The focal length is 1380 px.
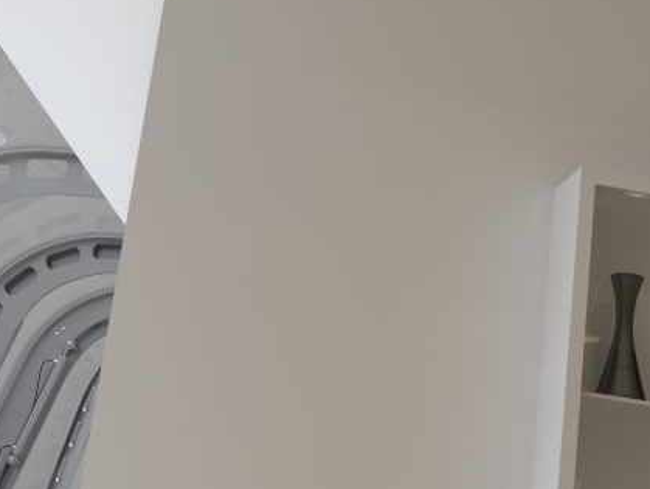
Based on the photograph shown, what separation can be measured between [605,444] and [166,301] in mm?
907

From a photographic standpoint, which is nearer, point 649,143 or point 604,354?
point 604,354

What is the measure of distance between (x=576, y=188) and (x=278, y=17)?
0.73 meters

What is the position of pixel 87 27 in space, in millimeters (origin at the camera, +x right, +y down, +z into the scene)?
(-793, -726, 4582)

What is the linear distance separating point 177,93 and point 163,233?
305 mm

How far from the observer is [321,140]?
2906mm

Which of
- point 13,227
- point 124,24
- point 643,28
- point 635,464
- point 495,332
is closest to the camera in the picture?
point 635,464

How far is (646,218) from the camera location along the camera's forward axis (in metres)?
2.80

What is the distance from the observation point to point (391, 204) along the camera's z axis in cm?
290

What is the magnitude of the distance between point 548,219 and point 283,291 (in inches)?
23.5

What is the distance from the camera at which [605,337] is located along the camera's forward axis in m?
2.72

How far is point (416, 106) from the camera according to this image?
296cm

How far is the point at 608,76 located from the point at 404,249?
2.06ft

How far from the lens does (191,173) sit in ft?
9.32

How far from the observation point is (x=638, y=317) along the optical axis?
2740mm

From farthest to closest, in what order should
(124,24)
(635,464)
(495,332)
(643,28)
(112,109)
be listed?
(112,109)
(124,24)
(643,28)
(495,332)
(635,464)

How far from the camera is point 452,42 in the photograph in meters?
3.01

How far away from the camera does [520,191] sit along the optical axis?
2950 mm

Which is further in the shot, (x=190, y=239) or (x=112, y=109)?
(x=112, y=109)

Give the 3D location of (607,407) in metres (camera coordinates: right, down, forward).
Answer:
(0.55, 0.32, 2.68)

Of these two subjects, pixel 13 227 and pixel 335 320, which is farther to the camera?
pixel 13 227

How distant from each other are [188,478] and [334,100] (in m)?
0.85

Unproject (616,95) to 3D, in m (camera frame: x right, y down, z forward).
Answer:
(0.65, -0.33, 3.05)
